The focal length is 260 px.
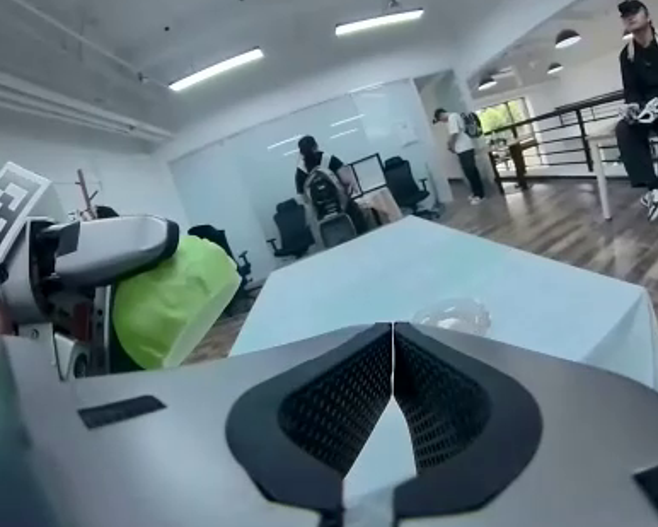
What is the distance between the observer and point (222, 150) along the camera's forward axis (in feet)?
11.863

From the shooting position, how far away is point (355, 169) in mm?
3051

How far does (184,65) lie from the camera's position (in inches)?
115.29

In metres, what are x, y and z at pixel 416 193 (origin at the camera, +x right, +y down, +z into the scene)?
(1.243, -0.982, 3.457)

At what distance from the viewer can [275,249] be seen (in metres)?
3.600

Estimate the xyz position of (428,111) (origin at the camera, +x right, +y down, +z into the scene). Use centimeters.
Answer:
(182.4, -287.8, 408.1)

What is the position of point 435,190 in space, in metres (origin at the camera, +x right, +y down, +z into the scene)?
(1.690, -1.143, 3.771)

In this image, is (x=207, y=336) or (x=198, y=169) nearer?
(x=207, y=336)

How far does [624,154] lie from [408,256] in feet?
5.431

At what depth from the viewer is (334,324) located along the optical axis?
66.4 cm

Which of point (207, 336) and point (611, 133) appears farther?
point (207, 336)

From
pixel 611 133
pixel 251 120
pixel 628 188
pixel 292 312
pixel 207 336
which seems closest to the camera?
pixel 292 312

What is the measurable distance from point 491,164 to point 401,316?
3.520 meters

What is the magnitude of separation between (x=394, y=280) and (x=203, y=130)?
4.016 meters

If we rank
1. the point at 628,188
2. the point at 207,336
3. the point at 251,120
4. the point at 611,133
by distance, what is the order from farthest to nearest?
the point at 251,120
the point at 207,336
the point at 628,188
the point at 611,133

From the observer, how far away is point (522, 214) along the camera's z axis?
2216 millimetres

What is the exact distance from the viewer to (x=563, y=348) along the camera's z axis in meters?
0.273

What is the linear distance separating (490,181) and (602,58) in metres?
2.862

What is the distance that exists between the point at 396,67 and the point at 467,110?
4.851 ft

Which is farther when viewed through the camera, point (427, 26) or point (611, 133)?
point (427, 26)

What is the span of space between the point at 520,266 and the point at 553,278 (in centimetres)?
9.4

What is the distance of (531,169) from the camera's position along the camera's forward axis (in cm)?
304.2

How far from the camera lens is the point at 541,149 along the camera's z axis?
2.907 metres
